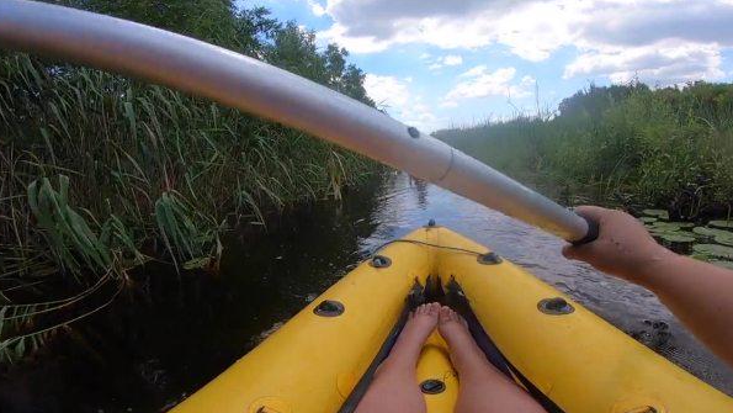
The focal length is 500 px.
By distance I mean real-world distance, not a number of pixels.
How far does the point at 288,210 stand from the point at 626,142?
16.9ft

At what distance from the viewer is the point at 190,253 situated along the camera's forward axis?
3973 mm

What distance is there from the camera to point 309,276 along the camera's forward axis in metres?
4.06

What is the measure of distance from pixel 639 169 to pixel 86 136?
6827 mm

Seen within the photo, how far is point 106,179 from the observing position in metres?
3.53

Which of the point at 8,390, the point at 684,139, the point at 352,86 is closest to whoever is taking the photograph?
the point at 8,390

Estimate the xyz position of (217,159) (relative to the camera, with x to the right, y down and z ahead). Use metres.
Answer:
(-1.45, -0.46, 4.84)

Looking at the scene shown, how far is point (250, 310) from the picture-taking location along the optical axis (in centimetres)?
334

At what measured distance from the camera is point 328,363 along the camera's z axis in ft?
5.89

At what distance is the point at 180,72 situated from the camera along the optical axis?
31.1 inches

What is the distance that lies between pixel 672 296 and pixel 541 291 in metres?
1.30

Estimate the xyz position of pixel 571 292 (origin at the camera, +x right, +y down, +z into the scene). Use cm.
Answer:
(144, 61, 354)

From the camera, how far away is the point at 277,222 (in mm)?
6105

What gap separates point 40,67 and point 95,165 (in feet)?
2.28

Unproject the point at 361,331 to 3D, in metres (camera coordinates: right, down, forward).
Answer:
(-0.02, 0.52, 2.09)

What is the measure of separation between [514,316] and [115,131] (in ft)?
9.64

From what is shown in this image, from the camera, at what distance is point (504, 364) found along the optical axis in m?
1.99

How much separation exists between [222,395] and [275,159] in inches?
161

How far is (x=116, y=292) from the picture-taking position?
344cm

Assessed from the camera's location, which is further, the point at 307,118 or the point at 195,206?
the point at 195,206

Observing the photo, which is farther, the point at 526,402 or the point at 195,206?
the point at 195,206

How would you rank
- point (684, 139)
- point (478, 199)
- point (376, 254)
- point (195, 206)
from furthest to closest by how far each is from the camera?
point (684, 139) > point (195, 206) > point (376, 254) > point (478, 199)

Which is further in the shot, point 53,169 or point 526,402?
point 53,169
